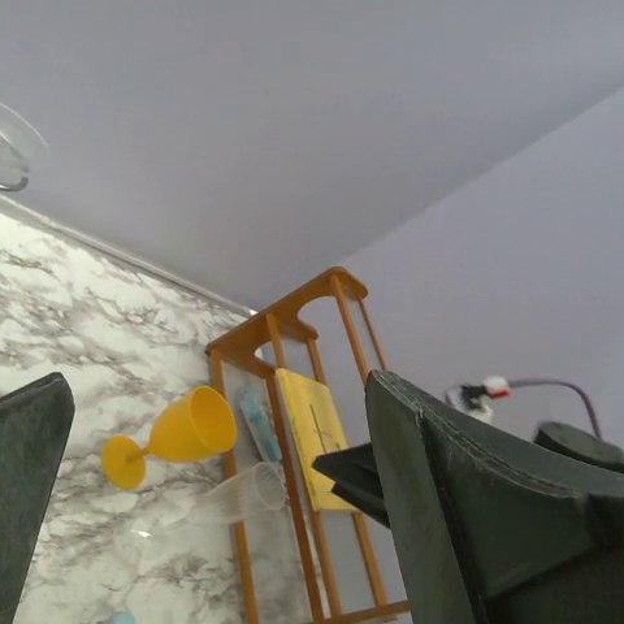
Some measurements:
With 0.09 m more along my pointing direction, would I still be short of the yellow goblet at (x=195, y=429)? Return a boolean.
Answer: true
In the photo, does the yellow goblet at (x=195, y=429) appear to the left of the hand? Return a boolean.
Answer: true
